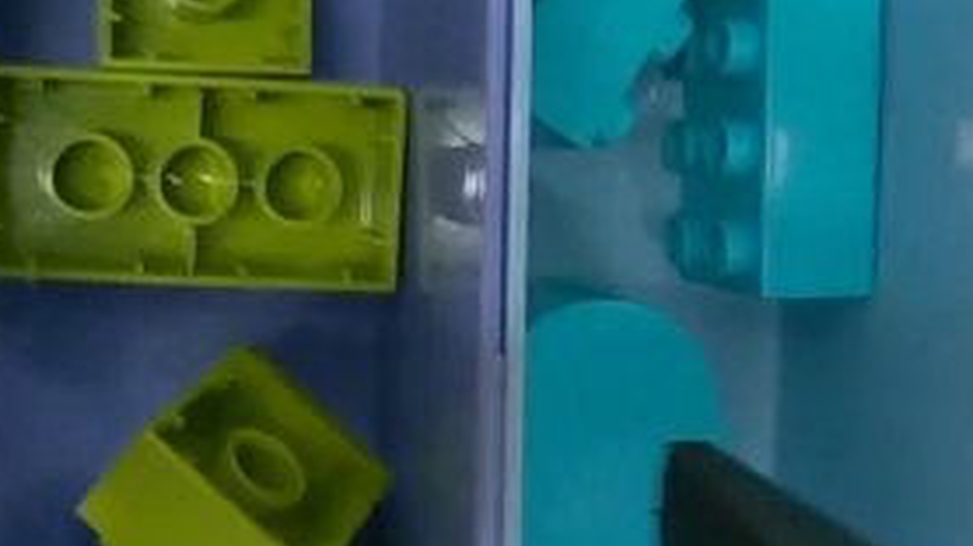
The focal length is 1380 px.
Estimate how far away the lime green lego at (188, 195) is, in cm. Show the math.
Actual size ≈ 3.0 cm
Edges: (184, 280), (196, 77)
Size in the image = √((196 − 184)² + (280 − 77)²) = 203 px
Depth = focal length × actual size / size in the image = 1380 × 3.0 / 203 = 20.4 cm
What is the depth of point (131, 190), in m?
0.20
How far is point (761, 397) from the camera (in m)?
0.25
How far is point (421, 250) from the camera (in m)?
0.20
